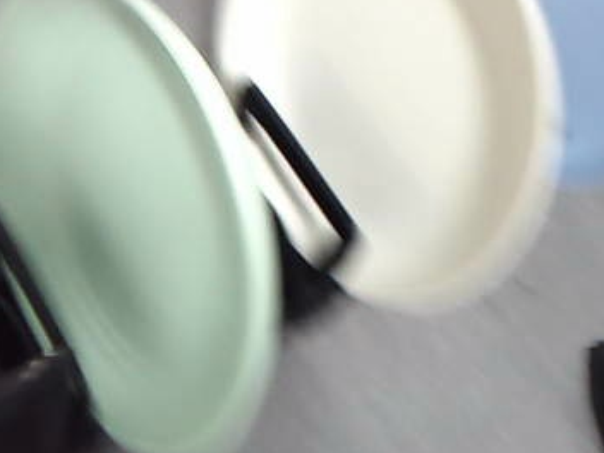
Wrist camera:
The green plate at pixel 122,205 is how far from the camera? Its depth is about 32.1 cm.
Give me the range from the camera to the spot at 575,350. That's 45.0 cm.
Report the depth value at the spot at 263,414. That's 40.2 cm.
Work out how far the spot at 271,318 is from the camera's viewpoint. About 25.3 cm from the camera.
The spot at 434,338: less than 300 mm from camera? No.
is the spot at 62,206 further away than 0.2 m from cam Yes.
